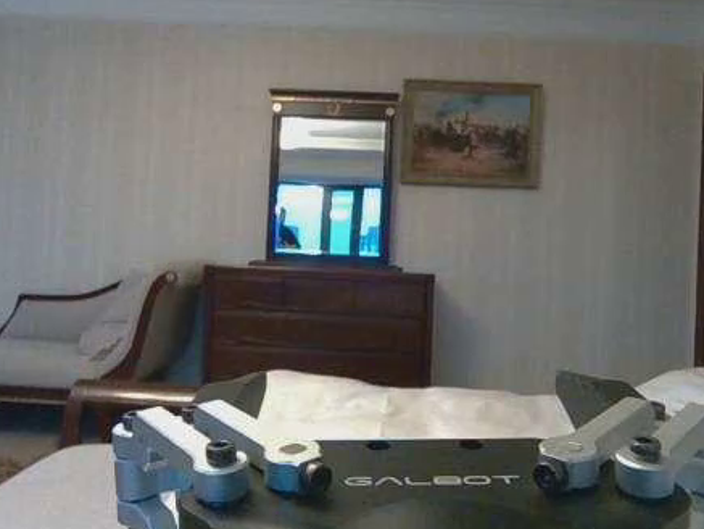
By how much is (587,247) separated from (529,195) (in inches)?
17.57

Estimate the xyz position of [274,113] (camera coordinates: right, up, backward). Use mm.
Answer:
(-439, 859, -3600)

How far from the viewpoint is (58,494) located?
4.418 feet

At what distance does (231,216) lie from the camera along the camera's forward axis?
366.7 centimetres

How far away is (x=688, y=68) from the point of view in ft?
11.679

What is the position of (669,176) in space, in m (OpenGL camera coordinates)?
(1.837, 0.509, -3.572)

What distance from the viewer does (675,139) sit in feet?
11.708

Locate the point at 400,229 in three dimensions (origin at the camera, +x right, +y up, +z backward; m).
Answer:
(0.278, 0.201, -3.634)

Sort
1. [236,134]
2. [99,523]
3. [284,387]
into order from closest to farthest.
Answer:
[99,523], [284,387], [236,134]

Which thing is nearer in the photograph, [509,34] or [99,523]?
[99,523]

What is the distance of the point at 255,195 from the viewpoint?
144.09 inches

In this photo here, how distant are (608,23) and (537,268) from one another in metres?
1.488

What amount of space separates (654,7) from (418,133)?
1.570 meters

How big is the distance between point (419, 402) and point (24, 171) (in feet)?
10.330

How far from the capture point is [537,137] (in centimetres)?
359.4

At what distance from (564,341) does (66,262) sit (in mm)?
2891

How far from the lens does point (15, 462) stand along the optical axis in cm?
279.7

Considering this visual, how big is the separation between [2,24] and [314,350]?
2654 mm

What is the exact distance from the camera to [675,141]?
356.8 cm

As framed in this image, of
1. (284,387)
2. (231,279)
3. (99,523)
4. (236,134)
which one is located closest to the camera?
(99,523)

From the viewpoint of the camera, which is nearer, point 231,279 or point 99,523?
point 99,523

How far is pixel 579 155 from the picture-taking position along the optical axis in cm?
359.1
